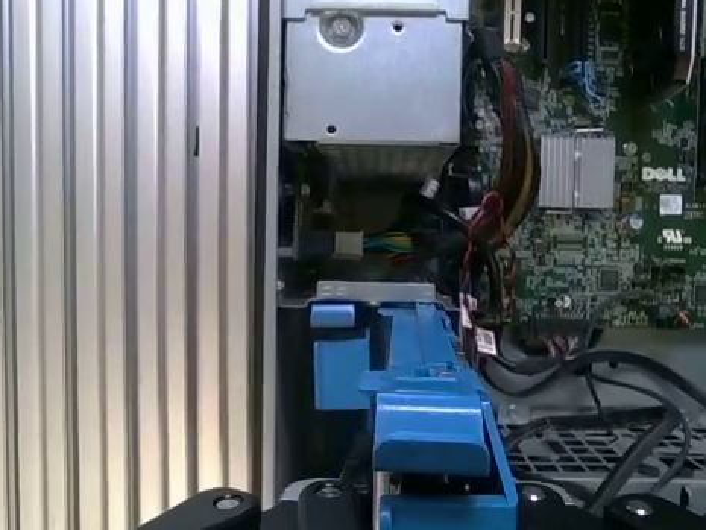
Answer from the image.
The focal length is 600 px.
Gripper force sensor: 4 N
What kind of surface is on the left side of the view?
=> It is a ribbed, silvery metal surface.
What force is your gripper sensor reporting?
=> The gripper force sensor reads 4 N.
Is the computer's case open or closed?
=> Open, with the inside exposed.
How far does the camera sit from the blue carrier at column 438, row 492 in millimetres?
=> In this image, the depth of the blue carrier at column 438, row 492 is roughly 105 millimetres.
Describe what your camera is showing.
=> An opened Dell computer is seen from above, with a green circuit board, bundles of cables, a metal box and blue plastic parts, beside a ribbed metal surface on the left.
